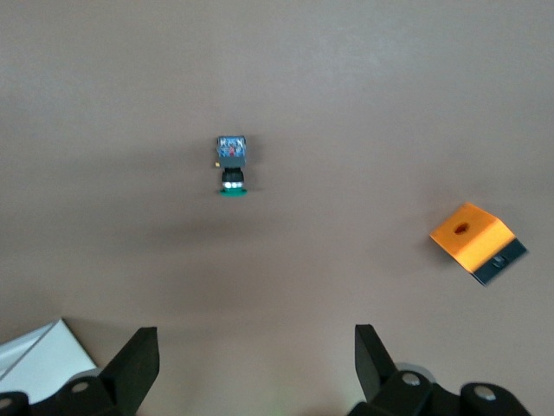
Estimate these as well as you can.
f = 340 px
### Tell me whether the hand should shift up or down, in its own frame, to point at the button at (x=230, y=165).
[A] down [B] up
[B] up

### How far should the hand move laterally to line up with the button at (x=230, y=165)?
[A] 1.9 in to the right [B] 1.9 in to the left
[B] 1.9 in to the left

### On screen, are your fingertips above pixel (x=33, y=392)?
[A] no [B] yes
[B] yes

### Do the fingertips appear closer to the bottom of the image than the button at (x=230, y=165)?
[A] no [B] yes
[B] yes

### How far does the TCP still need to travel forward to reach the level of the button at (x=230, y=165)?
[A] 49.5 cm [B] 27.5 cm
[B] 27.5 cm

